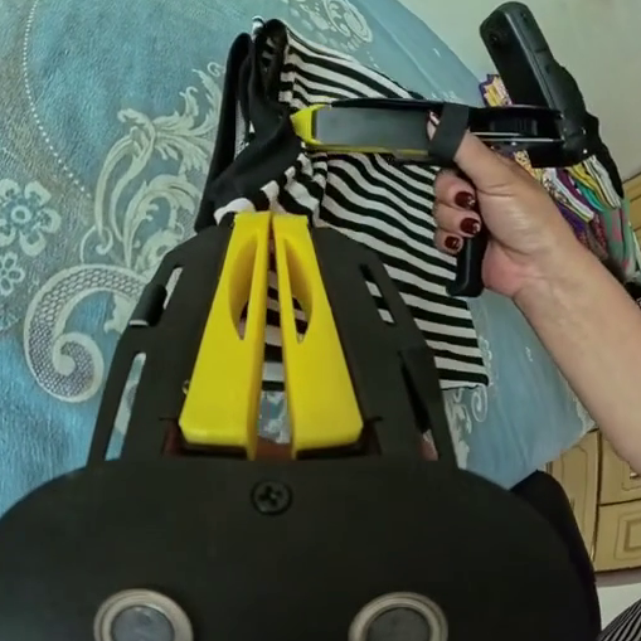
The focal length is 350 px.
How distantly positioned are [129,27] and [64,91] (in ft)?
0.353

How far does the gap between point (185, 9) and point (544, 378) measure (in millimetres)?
803

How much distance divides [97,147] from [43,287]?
0.335 feet

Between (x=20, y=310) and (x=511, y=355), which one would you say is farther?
(x=511, y=355)

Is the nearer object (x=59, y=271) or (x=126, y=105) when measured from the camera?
(x=59, y=271)

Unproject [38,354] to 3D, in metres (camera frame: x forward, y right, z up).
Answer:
(0.147, -0.142, -0.026)

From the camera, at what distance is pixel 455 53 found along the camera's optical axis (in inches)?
35.72

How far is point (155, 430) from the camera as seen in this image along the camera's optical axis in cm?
6.5

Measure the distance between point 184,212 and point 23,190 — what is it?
0.108 meters

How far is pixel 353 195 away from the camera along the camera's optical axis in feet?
1.078

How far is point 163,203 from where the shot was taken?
0.212 meters

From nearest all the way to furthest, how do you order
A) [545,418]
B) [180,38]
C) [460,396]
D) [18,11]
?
[18,11], [180,38], [460,396], [545,418]

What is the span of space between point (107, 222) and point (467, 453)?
1.366 ft

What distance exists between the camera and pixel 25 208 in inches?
5.79

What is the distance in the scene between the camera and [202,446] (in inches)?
2.65

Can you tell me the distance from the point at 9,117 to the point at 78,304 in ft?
0.436

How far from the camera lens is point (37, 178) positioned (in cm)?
15.2

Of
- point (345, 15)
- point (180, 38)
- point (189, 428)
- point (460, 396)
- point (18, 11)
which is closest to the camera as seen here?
point (189, 428)

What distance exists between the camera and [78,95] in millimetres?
173

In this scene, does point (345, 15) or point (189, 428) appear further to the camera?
point (345, 15)

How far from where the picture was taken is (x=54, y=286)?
0.158 meters

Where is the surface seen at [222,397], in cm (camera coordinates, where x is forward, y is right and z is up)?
(7.2, -2.0, -1.6)

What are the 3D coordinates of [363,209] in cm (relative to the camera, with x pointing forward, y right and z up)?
(33.5, 4.4, 10.7)
